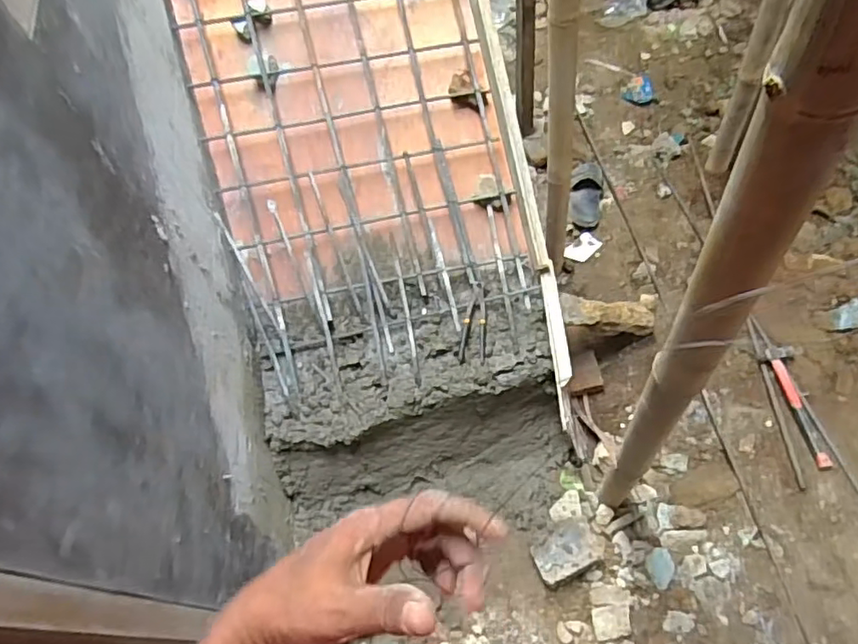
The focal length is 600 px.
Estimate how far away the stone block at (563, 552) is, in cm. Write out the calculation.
Endpoints: (538, 572), (604, 538)
Actual size: about 16.8 cm
Size in the image = sqrt((604 - 538)^2 + (572 - 538)^2) = 74 px
Distance = focal length * actual size / size in the image = 600 * 16.8 / 74 = 136.2 cm
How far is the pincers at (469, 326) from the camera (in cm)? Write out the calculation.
Endpoints: (485, 288), (459, 362)
Actual size: about 19.1 cm
Size in the image = sqrt((485 - 459)^2 + (362 - 288)^2) = 78 px
Distance = focal length * actual size / size in the image = 600 * 19.1 / 78 = 146.9 cm
